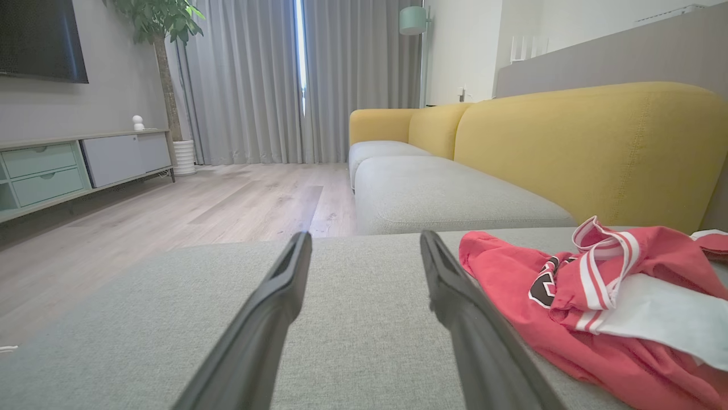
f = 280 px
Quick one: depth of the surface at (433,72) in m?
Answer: About 3.04 m from the camera.
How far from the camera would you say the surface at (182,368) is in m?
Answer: Approximately 0.23 m.
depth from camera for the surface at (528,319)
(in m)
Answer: It's 0.24 m away.
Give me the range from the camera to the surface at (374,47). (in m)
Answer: Roughly 3.41 m from the viewpoint.
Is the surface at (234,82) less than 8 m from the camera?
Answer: yes
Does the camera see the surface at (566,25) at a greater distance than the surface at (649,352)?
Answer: yes
